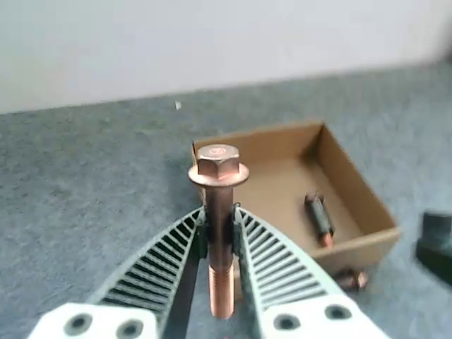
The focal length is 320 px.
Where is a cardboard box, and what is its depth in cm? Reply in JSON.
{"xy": [292, 160], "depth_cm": 39.1}
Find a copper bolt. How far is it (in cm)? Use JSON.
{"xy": [219, 171], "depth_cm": 11.1}
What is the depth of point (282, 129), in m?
0.36
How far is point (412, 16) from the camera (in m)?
0.49
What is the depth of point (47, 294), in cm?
27.8
